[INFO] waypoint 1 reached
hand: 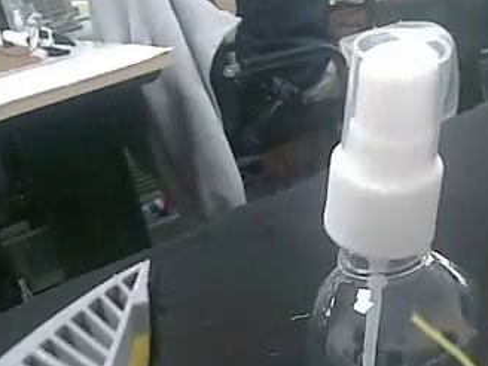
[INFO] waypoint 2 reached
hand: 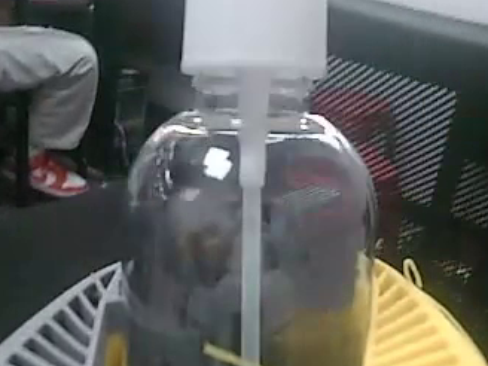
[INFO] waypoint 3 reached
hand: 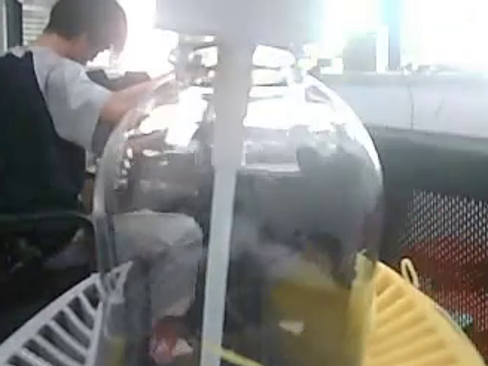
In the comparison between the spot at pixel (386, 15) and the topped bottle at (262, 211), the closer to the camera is the topped bottle at (262, 211).
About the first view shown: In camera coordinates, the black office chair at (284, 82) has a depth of 5.2 feet.
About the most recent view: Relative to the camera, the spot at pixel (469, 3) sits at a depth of 8.0 feet.
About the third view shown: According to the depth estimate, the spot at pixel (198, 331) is 0.3 feet from the camera.
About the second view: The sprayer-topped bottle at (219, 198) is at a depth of 0.3 feet.
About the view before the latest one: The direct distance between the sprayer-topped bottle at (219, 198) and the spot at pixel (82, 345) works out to 0.1 feet.
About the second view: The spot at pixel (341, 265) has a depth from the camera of 0.3 feet.
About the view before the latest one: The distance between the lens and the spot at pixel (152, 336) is 0.4 feet.
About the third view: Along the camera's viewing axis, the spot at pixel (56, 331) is 0.3 feet out.
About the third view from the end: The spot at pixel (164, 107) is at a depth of 5.4 feet.
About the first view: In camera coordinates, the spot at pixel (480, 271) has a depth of 1.1 feet.
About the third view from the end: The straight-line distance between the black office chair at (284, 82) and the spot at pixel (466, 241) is 4.1 feet.
